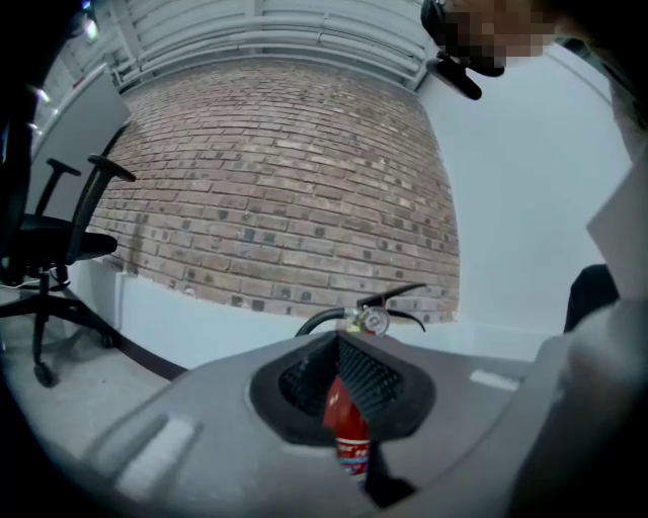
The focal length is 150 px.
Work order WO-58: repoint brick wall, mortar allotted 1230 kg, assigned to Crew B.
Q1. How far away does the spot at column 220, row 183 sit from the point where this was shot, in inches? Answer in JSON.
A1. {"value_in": 19.5}

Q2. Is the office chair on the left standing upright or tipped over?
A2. Standing upright

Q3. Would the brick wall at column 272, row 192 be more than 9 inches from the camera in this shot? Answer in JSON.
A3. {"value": true}

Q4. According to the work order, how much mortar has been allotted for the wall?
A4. The work order allots 1230 kg of mortar for the wall.

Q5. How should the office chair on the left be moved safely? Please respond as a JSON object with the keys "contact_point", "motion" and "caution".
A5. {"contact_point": "armrest or backrest", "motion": "push slowly so that it rolls on its casters", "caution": "avoid tipping it or letting it roll away"}

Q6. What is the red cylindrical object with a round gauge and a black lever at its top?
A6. It is a fire extinguisher.

